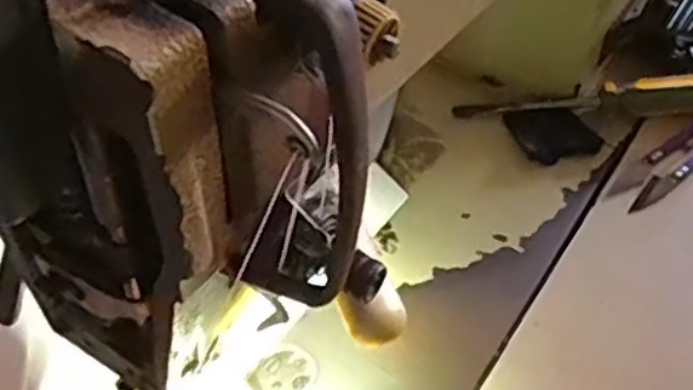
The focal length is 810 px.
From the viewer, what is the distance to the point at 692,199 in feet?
1.381

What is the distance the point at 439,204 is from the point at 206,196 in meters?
0.240

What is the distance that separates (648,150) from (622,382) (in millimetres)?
145

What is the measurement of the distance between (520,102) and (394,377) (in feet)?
0.610

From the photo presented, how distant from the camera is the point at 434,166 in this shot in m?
0.426

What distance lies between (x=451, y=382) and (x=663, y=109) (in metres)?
0.215

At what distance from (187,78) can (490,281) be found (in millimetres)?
255

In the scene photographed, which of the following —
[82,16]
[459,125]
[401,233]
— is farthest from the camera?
[459,125]

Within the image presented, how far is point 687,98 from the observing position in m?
0.450

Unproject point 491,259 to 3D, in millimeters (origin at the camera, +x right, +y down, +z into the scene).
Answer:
(71, 32, 392)

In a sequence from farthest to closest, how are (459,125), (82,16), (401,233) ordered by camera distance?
(459,125)
(401,233)
(82,16)

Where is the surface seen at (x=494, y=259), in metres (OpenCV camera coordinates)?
(0.073, 0.032, 0.393)

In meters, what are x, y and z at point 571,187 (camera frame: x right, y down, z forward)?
(0.121, -0.004, 0.425)

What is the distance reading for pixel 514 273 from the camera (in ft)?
1.272

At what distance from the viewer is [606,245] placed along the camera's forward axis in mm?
401

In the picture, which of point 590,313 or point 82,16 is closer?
point 82,16

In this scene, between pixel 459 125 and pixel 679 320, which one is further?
pixel 459 125

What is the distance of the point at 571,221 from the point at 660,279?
53 millimetres

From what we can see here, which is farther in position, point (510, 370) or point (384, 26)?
point (510, 370)

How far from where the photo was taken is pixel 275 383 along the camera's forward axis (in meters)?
0.352

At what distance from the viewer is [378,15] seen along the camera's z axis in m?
0.169

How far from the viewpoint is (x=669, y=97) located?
449mm

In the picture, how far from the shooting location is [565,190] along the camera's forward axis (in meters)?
0.424
